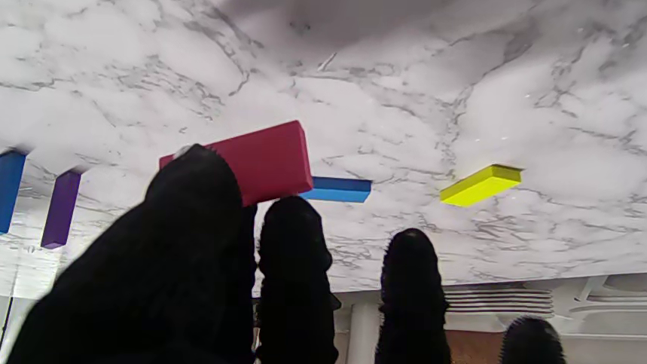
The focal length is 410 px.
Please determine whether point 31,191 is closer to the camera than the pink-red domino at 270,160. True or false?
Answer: false
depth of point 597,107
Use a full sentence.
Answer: Point 597,107 lies at roughly 17.2 cm from the camera.
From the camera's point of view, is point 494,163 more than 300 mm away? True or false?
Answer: false
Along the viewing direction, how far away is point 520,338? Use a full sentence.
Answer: In this image, the depth of point 520,338 is roughly 12.9 cm.
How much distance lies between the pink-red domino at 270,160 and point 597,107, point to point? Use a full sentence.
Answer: The distance of the pink-red domino at 270,160 from point 597,107 is about 13.7 cm.
